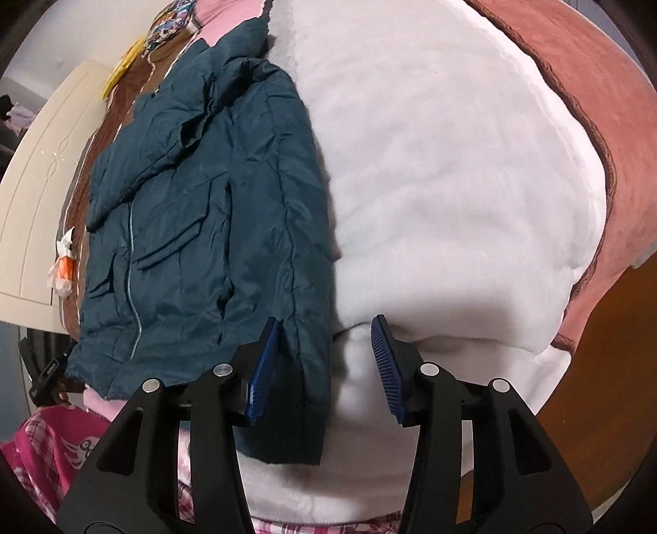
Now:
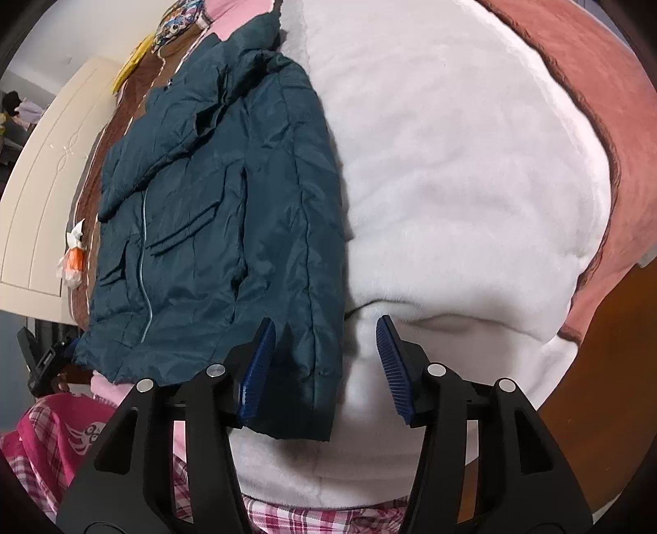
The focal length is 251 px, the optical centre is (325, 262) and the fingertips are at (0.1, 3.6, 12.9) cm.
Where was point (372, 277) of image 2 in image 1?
[359, 299]
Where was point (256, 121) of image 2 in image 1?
[241, 132]
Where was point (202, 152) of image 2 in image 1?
[187, 164]
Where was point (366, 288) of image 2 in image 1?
[353, 311]
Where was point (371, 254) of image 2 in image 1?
[358, 275]
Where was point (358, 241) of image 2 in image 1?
[345, 261]
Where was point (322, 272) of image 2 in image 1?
[308, 297]
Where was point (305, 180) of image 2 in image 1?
[290, 197]
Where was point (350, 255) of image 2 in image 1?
[337, 276]
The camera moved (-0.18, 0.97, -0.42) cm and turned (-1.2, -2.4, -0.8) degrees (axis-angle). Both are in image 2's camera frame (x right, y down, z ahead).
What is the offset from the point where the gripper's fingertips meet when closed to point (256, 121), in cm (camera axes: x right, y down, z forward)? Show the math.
Match in image 1: (241, 132)
Lens distortion: too large to triangulate
Estimated depth ≈ 23.1 cm
Right of the camera ≈ -7.4 cm
Down from the camera ≈ -15.2 cm
From the fingertips = (right, down, depth) − fingertips = (-7.4, -15.2, 23.1) − (0.1, 3.6, 12.9) = (-7.5, -18.8, 10.2) cm
Is that point where the fingertips would close? no
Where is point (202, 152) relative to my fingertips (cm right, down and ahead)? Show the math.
Match in image 1: (187, 164)
Lens distortion: too large to triangulate
Estimated depth ≈ 25.9 cm
Right of the camera ≈ -15.1 cm
Down from the camera ≈ -13.5 cm
From the fingertips = (right, down, depth) − fingertips = (-15.1, -13.5, 25.9) − (0.1, 3.6, 12.9) = (-15.2, -17.1, 13.0) cm
Is that point where the fingertips would close? no
